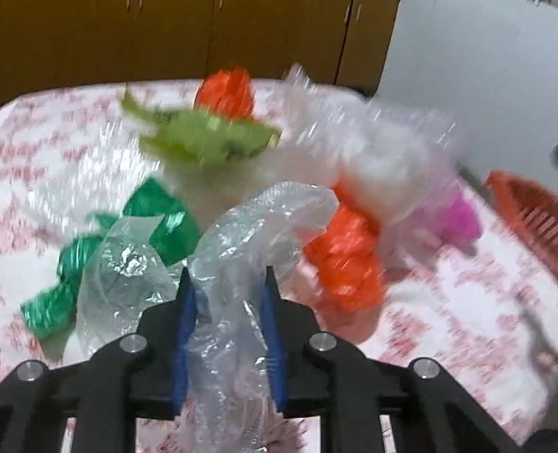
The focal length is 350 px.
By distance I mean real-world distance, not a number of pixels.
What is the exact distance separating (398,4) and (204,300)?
2.297 metres

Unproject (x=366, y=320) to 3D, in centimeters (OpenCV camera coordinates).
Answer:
(5.8, 6.2, 21.4)

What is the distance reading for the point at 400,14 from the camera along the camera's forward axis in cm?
176.7

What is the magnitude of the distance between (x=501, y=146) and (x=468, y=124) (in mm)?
237

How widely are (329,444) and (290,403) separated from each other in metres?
0.015

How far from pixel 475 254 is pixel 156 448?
0.986ft

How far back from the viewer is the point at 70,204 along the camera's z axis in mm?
234

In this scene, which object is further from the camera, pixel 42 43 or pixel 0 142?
pixel 42 43

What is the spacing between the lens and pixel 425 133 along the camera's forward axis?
21.3 cm

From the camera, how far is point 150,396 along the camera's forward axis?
0.062m

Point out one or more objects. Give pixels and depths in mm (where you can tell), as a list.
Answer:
- pink bag (457,215): 274 mm
- orange bag (348,265): 199 mm
- light green wrapper (207,137): 167 mm
- green bag (73,260): 157 mm
- crumpled clear plastic bag (258,221)

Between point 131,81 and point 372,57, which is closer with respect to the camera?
point 131,81

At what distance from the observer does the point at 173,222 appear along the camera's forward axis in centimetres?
17.1

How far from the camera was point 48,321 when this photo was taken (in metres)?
0.143

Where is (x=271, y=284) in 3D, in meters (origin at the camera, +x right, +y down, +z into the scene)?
(-0.002, 0.019, 0.108)

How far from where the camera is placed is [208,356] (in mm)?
96

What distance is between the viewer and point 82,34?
117.7 centimetres

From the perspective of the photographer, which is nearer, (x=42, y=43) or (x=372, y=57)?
(x=42, y=43)
